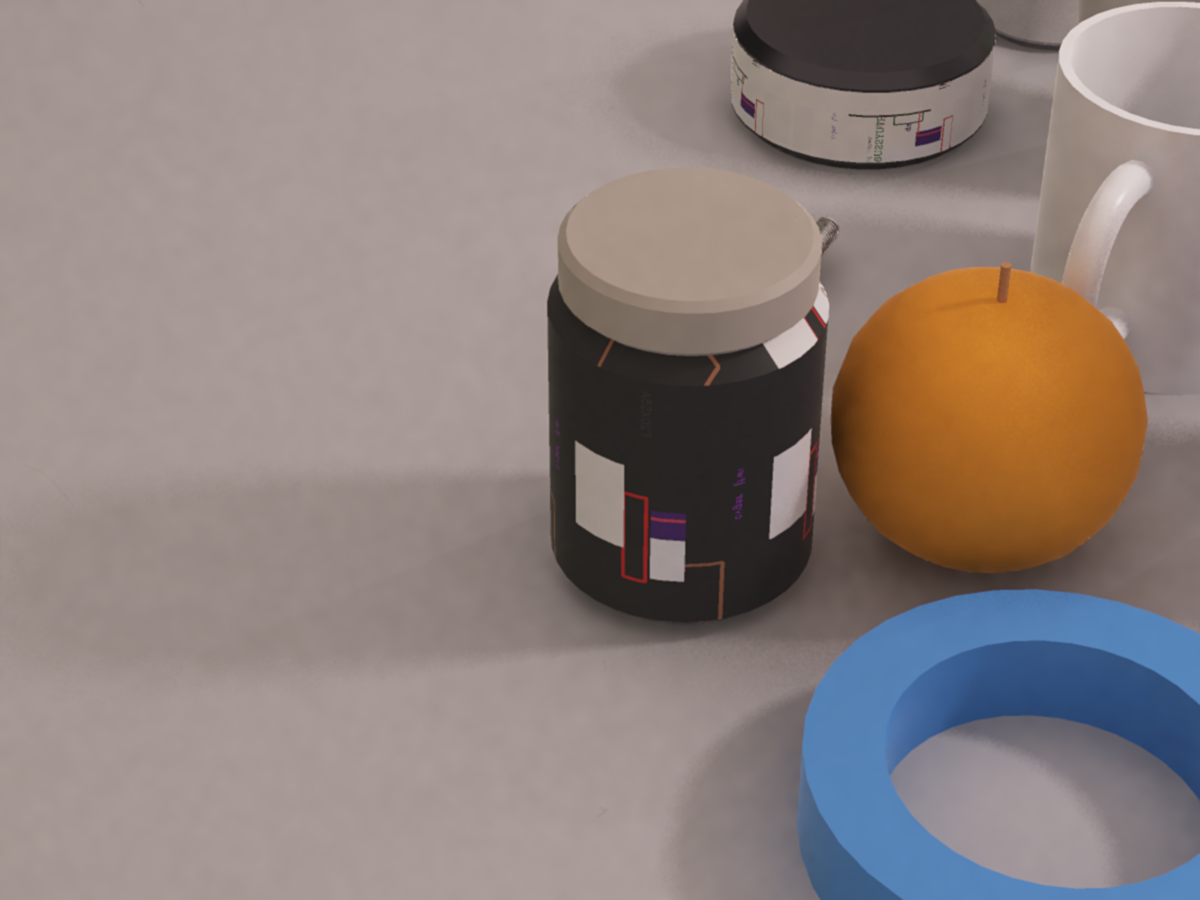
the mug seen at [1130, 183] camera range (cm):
62
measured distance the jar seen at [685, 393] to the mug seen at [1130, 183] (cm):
15
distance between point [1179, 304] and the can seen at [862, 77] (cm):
14
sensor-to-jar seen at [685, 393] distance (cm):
54
